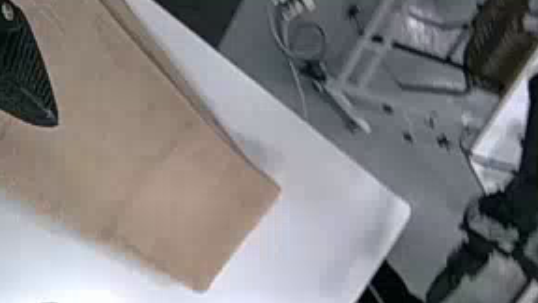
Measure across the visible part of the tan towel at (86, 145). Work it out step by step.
True size ≈ 18.0 cm
Opposite edges: (36, 210), (160, 50)
Size in the image = √((160 − 36)² + (210 − 50)²) = 202 px
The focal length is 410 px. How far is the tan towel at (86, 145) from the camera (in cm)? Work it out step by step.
Depth = focal length × true size / size in the image = 410 × 18.0 / 202 = 36.5 cm
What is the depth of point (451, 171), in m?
3.179
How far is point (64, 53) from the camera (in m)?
0.306
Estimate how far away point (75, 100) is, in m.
0.329
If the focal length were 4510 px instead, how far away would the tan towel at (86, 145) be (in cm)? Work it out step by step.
Depth = focal length × true size / size in the image = 4510 × 18.0 / 202 = 401.9 cm
